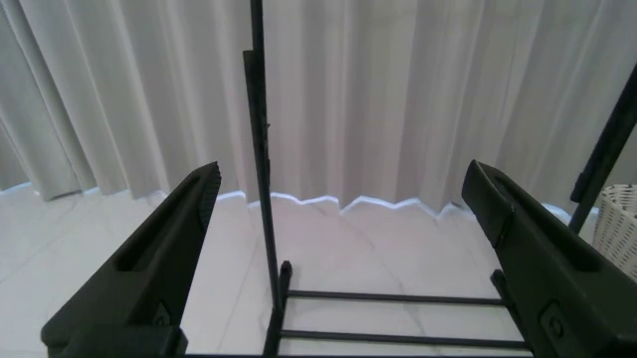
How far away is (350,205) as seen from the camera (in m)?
1.447

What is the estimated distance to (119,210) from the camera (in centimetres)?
140.3

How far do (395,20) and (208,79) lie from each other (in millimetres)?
728

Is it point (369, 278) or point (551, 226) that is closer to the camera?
point (551, 226)

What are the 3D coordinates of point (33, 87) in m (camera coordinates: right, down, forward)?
(-1.173, -0.391, 1.309)

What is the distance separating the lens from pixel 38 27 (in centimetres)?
117.3

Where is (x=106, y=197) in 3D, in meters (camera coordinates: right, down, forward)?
(-0.989, 0.074, 1.491)

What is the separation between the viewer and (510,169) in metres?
1.328

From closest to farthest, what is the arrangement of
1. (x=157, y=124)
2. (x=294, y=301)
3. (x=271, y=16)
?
(x=294, y=301) < (x=271, y=16) < (x=157, y=124)

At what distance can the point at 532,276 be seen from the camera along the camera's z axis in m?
0.151

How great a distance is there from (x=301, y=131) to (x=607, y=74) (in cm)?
112.7

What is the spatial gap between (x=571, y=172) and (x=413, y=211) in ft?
2.149

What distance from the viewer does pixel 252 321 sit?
942mm

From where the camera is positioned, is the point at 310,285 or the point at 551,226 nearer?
the point at 551,226

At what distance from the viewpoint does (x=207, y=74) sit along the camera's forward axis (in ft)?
4.075

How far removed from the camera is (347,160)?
1.357 metres

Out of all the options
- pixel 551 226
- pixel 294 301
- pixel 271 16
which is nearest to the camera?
pixel 551 226

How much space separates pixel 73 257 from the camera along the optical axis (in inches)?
45.93

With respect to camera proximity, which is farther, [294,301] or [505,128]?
[505,128]

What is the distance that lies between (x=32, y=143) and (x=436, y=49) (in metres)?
1.724

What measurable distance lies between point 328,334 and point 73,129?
137.3 centimetres

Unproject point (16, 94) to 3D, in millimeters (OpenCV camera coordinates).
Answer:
(-1239, -357, 1307)

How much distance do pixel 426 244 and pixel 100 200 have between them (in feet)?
4.748
